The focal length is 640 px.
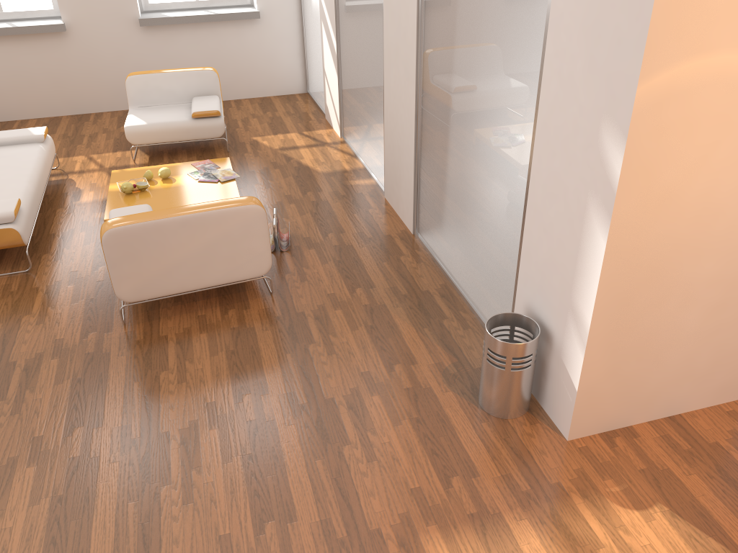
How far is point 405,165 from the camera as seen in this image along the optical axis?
4.61 meters

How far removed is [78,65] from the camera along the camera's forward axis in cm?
718

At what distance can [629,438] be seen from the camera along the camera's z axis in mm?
2929

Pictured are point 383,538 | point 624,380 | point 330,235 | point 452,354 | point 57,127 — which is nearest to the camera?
point 383,538

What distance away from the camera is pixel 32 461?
288 cm

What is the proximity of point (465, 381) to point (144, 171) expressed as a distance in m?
3.55

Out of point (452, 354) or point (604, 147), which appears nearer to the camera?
point (604, 147)

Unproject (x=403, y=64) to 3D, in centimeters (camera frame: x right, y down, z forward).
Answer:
(23, -142, 429)

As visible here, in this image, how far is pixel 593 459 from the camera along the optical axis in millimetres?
2827

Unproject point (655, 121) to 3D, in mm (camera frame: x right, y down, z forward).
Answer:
(976, -529, 2178)

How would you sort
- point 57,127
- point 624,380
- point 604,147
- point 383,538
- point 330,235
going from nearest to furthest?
point 604,147 < point 383,538 < point 624,380 < point 330,235 < point 57,127

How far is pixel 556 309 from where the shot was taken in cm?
284

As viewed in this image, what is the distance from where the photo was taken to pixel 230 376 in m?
3.36

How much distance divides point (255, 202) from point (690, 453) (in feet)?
8.36

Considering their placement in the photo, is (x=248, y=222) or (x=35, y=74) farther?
(x=35, y=74)

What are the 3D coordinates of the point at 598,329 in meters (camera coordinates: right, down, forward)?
(0.94, 0.22, 2.61)

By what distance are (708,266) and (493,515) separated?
1.34m

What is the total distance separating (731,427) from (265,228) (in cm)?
262

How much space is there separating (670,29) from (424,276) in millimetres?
2382

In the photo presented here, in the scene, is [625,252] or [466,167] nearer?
[625,252]

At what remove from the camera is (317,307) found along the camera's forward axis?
12.8 feet

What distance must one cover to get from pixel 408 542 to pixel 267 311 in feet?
5.86

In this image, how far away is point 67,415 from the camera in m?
3.13
